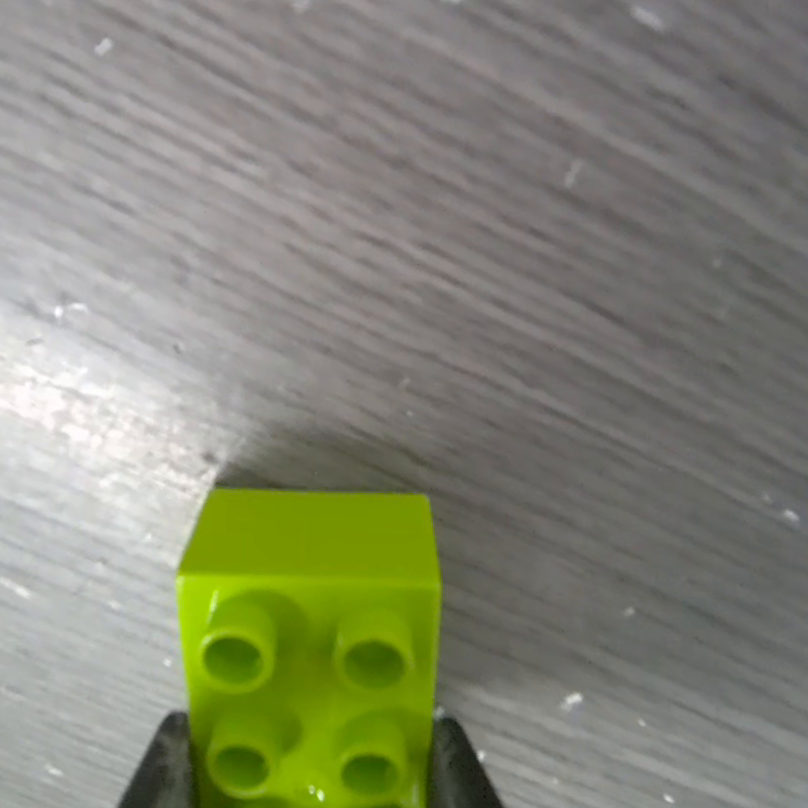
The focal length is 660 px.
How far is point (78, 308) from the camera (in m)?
0.087
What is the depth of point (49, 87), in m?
0.078
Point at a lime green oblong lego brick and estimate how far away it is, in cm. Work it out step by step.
Location: (305, 571)
Edges: (191, 718), (431, 724)
Size in the image = sqrt((431 - 191)^2 + (724 - 718)^2) = 240 px
Actual size ≈ 3.0 cm
Depth = focal length * actual size / size in the image = 660 * 3.0 / 240 = 8.2 cm
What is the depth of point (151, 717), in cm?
11.1
